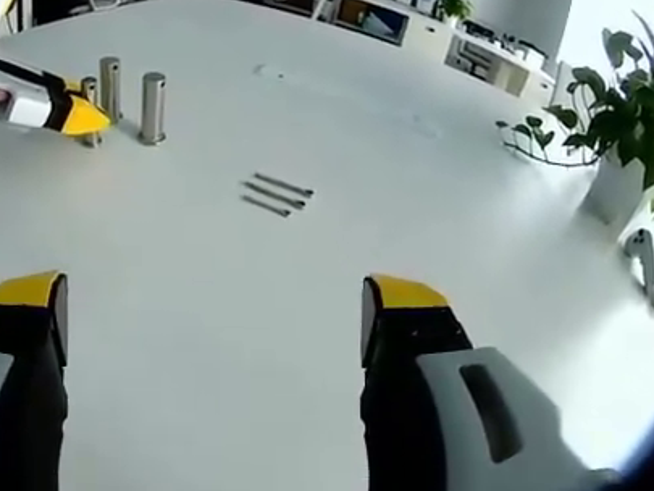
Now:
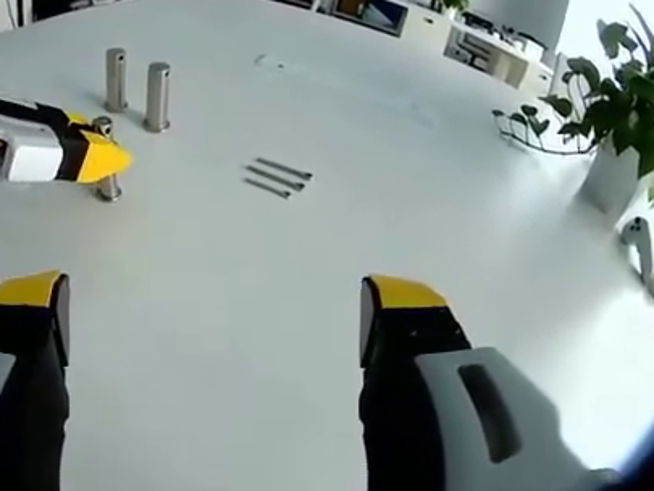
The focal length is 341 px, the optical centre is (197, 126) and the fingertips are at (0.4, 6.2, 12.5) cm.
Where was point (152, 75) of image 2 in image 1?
[147, 85]
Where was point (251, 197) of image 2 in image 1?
[249, 215]
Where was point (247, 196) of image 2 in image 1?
[246, 213]
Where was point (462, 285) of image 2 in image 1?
[464, 298]
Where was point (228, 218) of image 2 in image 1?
[224, 237]
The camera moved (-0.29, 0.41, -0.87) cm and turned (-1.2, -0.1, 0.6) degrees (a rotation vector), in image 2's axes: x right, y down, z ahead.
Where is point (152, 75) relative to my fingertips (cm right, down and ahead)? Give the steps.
In image 1: (147, 85)
Lens distortion: small
With the camera's turn undone = (147, 85) rotated by (1.2, 0.1, -0.6) degrees = (147, 78)
Shift in x = 147 − 152 = -5 px, too small to triangulate
Depth by eye ≈ 29.8 cm
Right of the camera ≈ -4.0 cm
Down from the camera ≈ -4.6 cm
Offset = (right, down, depth) − fingertips = (-4.0, -4.6, 29.8) − (0.4, 6.2, 12.5) = (-4.4, -10.8, 17.3) cm
Would closing now pinch that exact spot? no
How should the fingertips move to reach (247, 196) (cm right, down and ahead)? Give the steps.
In image 1: (246, 213)
Lens distortion: small
With the camera's turn undone = (246, 213) rotated by (1.2, 0.1, -0.6) degrees = (247, 205)
Shift in y = 205 − 196 = 9 px, too small to triangulate
Depth by eye ≈ 26.0 cm
Right of the camera = (x − centre x) × depth ÷ focal length = (247 − 197) × 26.0 ÷ 341 = 3.8 cm
Down from the camera = (y − centre y) × depth ÷ focal length = (196 − 126) × 26.0 ÷ 341 = 5.3 cm
Offset = (right, down, depth) − fingertips = (3.8, 5.3, 26.0) − (0.4, 6.2, 12.5) = (3.4, -0.9, 13.5) cm
Would closing now pinch that exact spot? no
